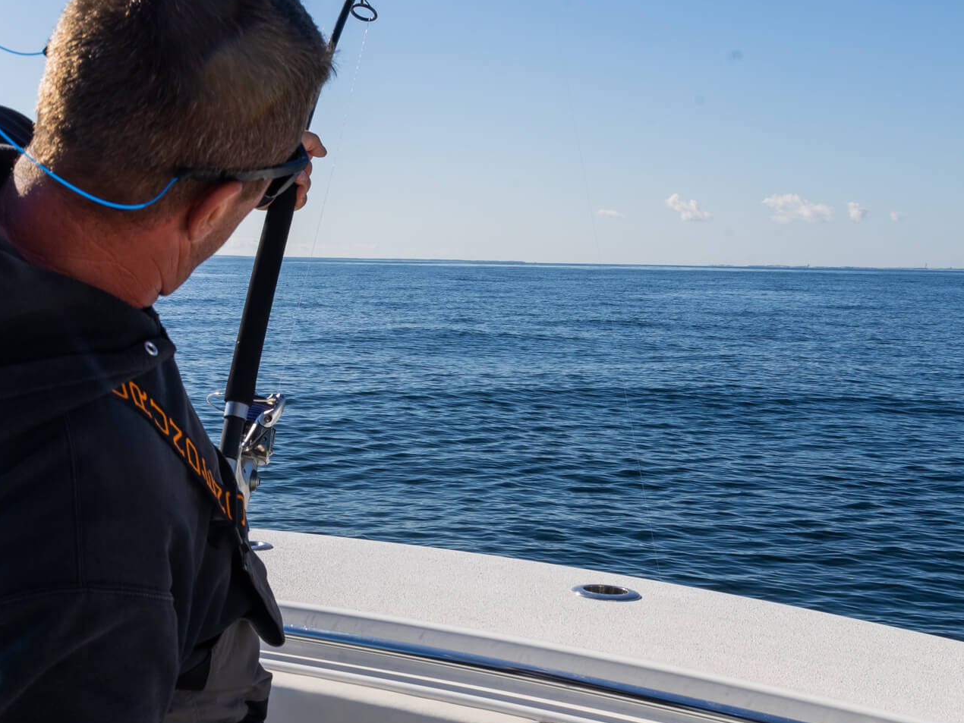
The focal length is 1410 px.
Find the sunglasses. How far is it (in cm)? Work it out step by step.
Position in the image: (259, 175)
Opposite edges: (177, 179), (306, 171)
Apparent size = √((306 − 177)² + (179 − 171)²) = 129 px
Physical size ≈ 12.4 cm
Distance from the camera = focal length × physical size ÷ apparent size = 1410 × 12.4 ÷ 129 = 135.5 cm
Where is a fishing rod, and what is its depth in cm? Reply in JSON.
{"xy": [281, 212], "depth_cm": 207.9}
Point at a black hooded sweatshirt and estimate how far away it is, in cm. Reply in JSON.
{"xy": [26, 548], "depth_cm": 117.8}
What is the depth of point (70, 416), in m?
1.226
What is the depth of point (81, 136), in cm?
124.6
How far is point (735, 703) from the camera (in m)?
2.020
